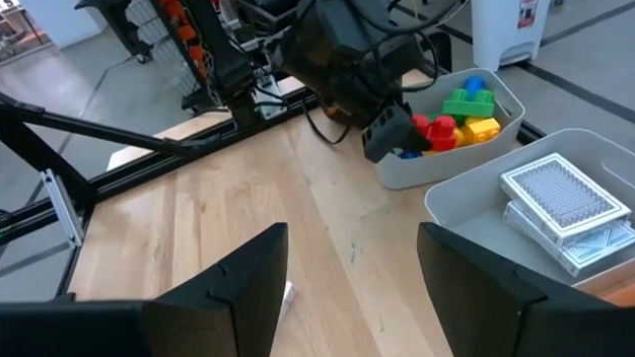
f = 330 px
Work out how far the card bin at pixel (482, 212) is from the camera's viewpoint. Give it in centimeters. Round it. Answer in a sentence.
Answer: Relative to the camera, the card bin at pixel (482, 212) sits at a depth of 39 cm.
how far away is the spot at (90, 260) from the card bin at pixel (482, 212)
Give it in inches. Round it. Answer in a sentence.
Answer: The spot at (90, 260) lies at a distance from the card bin at pixel (482, 212) of about 24 in.
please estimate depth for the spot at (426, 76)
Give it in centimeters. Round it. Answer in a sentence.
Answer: In this image, the depth of the spot at (426, 76) is roughly 65 cm.
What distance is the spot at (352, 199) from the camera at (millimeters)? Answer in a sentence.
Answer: From where the picture was taken, the spot at (352, 199) is about 480 mm away.
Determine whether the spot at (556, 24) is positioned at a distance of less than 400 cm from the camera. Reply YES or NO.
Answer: YES
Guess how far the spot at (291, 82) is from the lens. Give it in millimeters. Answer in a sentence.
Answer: Looking through the camera, the spot at (291, 82) is about 775 mm away.
